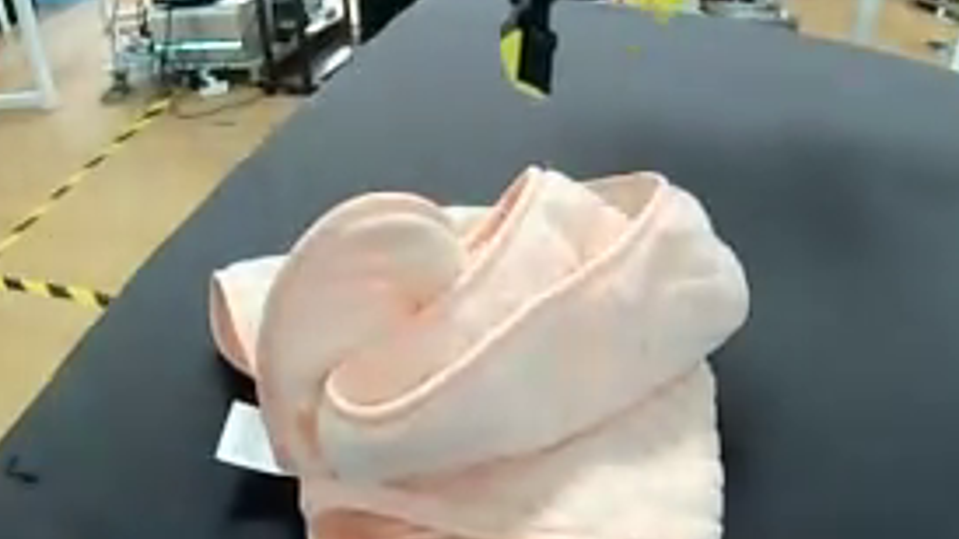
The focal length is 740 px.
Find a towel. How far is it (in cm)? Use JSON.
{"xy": [498, 397], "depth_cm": 23.6}
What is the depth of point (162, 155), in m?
2.113
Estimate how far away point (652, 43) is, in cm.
68.7
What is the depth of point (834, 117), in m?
0.576
